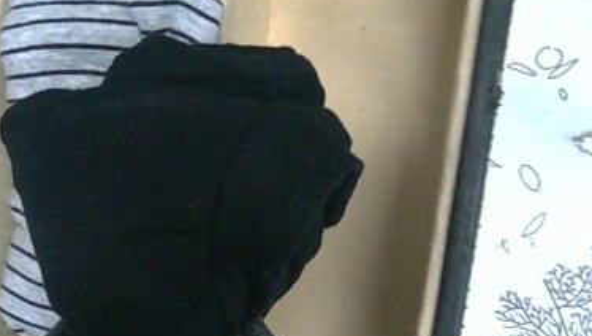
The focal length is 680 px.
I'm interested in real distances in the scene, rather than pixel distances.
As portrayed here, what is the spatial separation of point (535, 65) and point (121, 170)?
120 mm

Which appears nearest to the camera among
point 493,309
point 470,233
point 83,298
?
point 83,298

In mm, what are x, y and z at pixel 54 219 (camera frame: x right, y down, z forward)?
(-41, 9, 111)

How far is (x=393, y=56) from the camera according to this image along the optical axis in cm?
19.4

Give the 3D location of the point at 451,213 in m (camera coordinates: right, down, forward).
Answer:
(0.031, 0.010, 0.145)

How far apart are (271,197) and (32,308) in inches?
3.29

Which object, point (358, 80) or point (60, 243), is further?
point (358, 80)

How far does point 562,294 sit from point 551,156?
3.5 cm

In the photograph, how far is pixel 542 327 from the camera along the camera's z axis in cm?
18.5

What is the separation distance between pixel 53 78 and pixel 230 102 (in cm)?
5.7

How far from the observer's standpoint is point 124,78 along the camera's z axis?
0.122 metres

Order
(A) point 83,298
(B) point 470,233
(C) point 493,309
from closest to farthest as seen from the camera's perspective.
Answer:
(A) point 83,298 < (B) point 470,233 < (C) point 493,309

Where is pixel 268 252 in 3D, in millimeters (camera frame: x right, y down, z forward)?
(-5, 15, 119)

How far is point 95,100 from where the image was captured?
0.385ft

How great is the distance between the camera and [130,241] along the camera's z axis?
111 mm

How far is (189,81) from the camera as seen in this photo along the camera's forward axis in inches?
4.82

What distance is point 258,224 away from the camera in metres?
0.117

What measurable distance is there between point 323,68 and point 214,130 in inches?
3.39

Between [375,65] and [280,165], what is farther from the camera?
[375,65]

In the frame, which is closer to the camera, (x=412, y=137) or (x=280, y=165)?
(x=280, y=165)

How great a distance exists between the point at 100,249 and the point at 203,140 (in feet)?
0.083

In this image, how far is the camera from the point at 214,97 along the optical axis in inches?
4.69

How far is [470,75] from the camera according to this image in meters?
0.146
